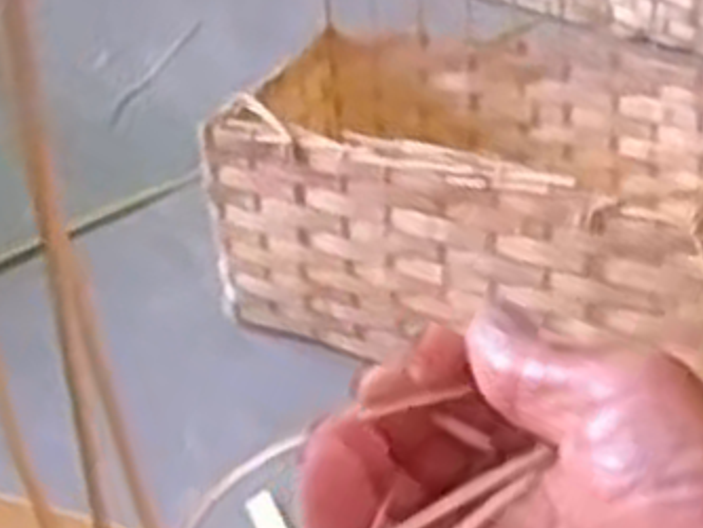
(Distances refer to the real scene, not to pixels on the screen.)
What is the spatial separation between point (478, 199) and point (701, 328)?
0.180 metres

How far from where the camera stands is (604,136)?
133.2 cm

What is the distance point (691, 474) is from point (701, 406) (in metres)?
0.017

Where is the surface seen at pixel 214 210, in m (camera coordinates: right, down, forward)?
(-0.111, -0.044, 1.319)

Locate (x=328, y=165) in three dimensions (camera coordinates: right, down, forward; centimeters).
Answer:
(-1.7, -7.4, 122.2)

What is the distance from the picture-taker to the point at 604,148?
1.337 meters

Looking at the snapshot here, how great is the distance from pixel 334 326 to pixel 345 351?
0.026m

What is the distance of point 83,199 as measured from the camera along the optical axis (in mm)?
1635

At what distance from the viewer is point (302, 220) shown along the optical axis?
126.1cm

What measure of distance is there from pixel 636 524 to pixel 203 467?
3.182 ft

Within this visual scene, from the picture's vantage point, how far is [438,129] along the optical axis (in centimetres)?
140.1

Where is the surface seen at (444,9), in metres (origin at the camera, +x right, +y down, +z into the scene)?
(0.104, -0.285, 1.803)

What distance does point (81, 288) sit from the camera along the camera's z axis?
4.575 ft

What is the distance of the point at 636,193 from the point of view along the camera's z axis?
4.401 ft

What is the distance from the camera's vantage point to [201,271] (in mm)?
1437

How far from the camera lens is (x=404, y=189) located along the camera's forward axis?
120.1cm
